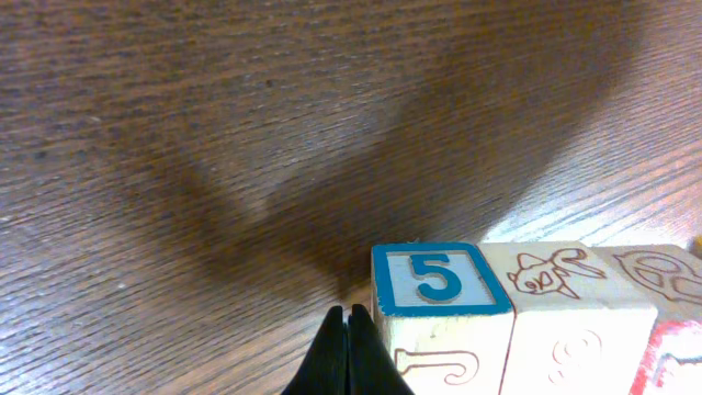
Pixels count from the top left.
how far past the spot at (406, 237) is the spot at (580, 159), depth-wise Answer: 29 millimeters.
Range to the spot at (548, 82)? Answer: 114 millimeters.
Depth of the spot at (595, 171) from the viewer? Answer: 145 millimeters.
